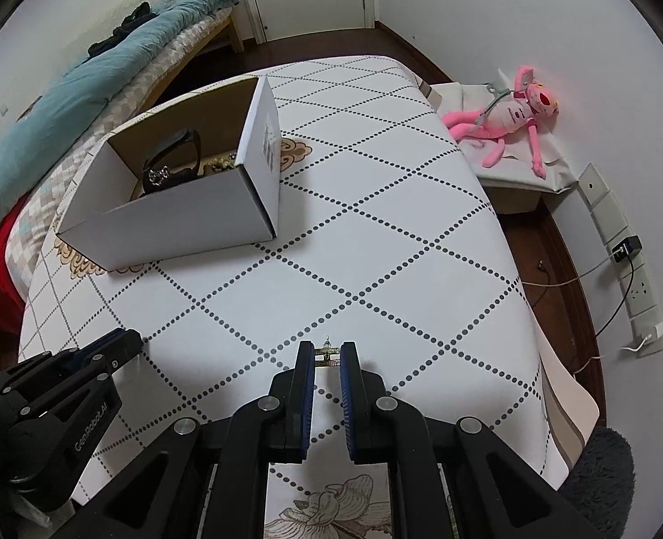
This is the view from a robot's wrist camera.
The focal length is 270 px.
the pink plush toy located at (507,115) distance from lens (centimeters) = 51.2
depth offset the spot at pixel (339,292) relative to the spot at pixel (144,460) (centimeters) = 12.6
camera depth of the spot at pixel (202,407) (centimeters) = 14.2
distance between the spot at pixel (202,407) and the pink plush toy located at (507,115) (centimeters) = 80.6
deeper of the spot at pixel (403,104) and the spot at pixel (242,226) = spot at pixel (403,104)
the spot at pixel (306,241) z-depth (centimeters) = 18.6
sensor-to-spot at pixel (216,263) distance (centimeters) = 18.6
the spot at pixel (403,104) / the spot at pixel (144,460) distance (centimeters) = 32.8
